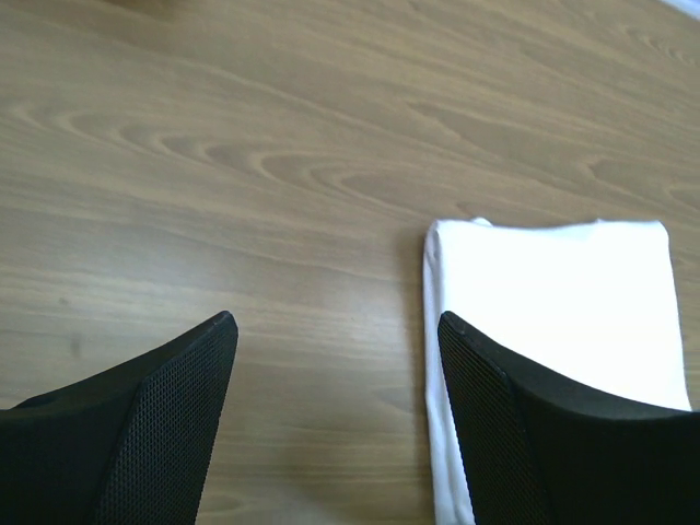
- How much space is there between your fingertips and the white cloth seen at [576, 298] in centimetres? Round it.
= 25
